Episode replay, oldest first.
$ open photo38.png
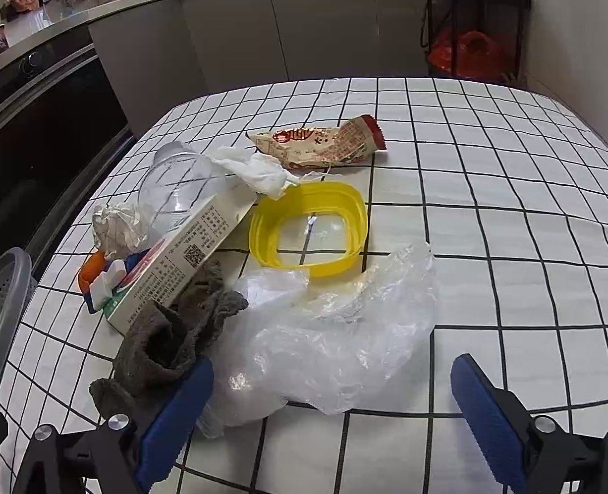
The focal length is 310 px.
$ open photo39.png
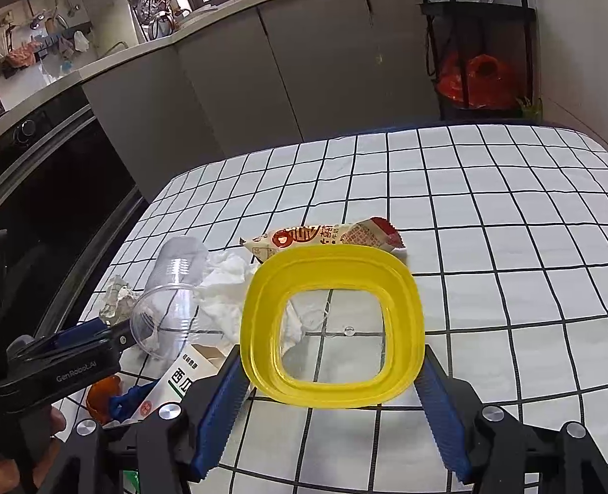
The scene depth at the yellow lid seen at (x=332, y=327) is 19.3 centimetres.
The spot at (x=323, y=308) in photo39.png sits 20.6 centimetres from the camera.
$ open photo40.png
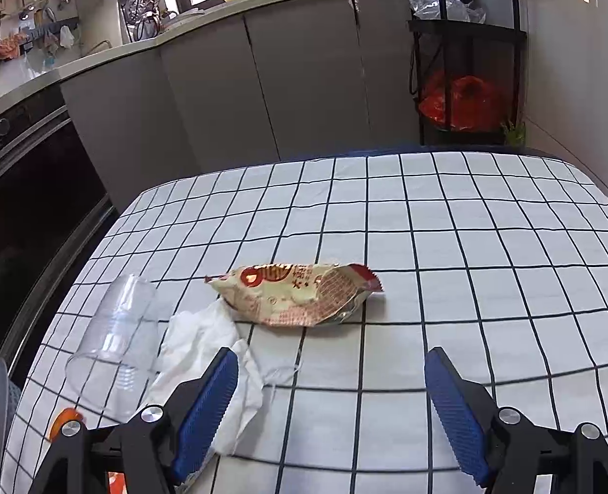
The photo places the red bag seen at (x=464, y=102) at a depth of 58.5 centimetres.
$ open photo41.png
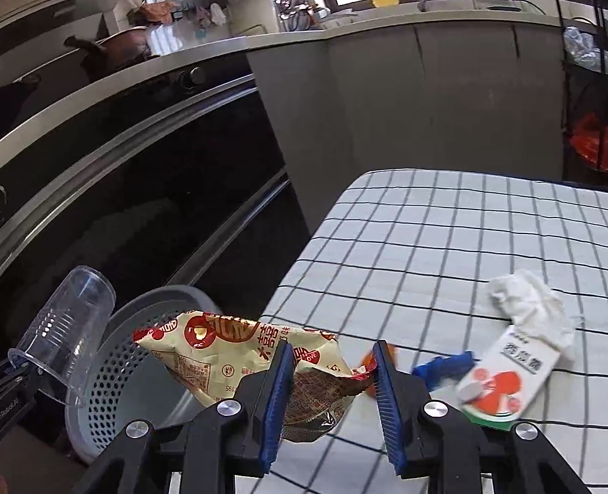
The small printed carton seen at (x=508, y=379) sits 16.2 centimetres from the camera.
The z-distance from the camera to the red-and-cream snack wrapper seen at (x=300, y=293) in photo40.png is 20.9 centimetres.
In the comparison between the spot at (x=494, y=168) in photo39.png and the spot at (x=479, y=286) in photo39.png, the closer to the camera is the spot at (x=479, y=286) in photo39.png.
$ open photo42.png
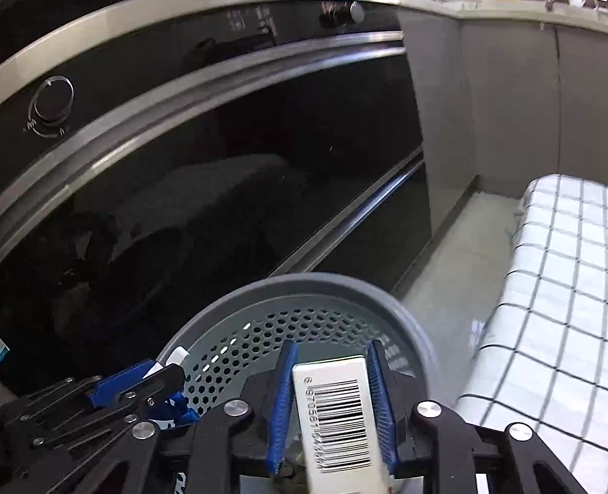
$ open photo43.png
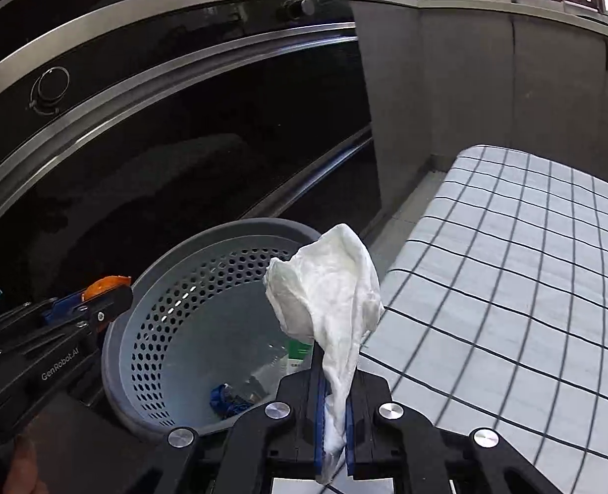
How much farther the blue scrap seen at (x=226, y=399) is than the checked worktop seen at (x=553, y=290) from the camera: 20.2 centimetres.
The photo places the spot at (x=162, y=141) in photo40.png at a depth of 98.3 centimetres.
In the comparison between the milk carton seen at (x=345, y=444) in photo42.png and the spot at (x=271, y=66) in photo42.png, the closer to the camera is the milk carton seen at (x=345, y=444) in photo42.png.
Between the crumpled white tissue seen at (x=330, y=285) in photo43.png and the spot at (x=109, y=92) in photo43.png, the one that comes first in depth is the crumpled white tissue seen at (x=330, y=285) in photo43.png.
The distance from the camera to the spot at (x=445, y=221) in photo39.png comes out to 23.2 centimetres.
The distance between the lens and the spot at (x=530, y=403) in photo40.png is 12.0 centimetres.
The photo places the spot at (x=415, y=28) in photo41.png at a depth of 83.8 centimetres.
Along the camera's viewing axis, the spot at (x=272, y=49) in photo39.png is 92.0 centimetres out.
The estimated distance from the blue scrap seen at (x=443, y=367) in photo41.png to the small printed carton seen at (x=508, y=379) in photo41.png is 5.2 centimetres.
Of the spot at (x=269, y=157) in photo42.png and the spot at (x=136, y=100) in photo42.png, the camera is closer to the spot at (x=136, y=100) in photo42.png.
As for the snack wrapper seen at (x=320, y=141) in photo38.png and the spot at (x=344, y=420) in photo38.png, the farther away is the snack wrapper seen at (x=320, y=141) in photo38.png.
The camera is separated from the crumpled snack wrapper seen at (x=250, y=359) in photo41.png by 13.4 centimetres.
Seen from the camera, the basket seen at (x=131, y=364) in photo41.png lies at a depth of 41.5 centimetres.
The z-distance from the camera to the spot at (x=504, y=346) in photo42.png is 19.0 centimetres.
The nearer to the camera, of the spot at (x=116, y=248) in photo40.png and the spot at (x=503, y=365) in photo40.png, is the spot at (x=503, y=365) in photo40.png.
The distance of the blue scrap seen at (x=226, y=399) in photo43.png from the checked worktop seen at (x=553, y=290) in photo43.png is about 45.0 centimetres.
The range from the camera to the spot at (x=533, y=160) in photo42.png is 88.7 centimetres.
